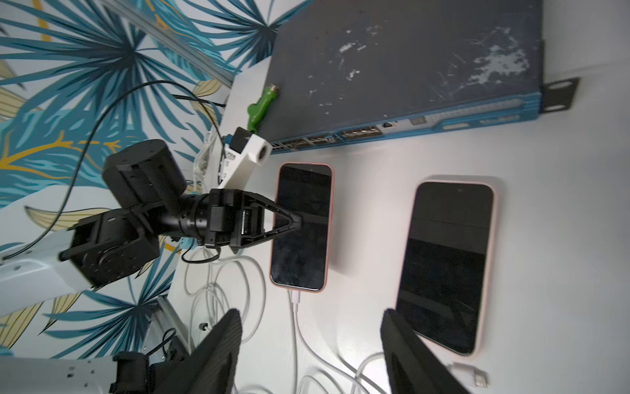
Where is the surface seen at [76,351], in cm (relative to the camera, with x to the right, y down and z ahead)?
(-62.5, 39.4, 59.1)

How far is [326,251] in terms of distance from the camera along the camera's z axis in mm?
272

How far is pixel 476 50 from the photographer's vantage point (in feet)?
0.702

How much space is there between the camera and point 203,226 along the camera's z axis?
280mm

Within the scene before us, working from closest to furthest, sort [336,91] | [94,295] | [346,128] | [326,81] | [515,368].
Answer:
[515,368] < [346,128] < [336,91] < [326,81] < [94,295]

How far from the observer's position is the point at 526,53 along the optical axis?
0.187 metres

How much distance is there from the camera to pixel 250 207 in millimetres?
275

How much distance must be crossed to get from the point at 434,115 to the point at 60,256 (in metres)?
0.433

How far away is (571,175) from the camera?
0.602 feet

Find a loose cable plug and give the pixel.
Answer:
[477,376]

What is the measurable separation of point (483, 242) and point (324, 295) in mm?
195

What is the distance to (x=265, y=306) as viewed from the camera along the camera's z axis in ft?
1.240

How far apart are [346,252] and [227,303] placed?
0.979 feet

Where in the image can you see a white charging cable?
(295, 307)

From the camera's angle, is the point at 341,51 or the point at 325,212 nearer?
the point at 325,212

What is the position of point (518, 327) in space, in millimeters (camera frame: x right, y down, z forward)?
(171, 102, 181)

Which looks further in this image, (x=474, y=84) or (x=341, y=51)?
(x=341, y=51)

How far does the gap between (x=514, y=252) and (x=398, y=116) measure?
16.5 cm

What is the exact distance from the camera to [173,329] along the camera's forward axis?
0.545 metres
